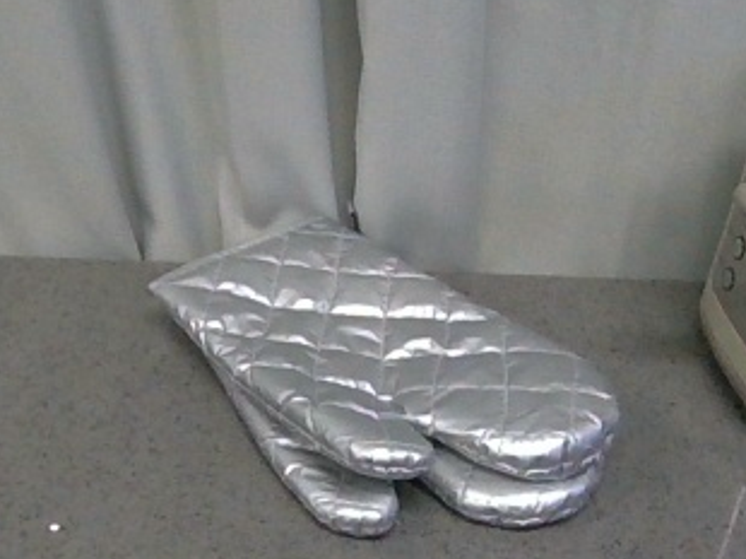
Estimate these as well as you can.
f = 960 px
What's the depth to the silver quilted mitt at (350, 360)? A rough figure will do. It's about 54 cm away.
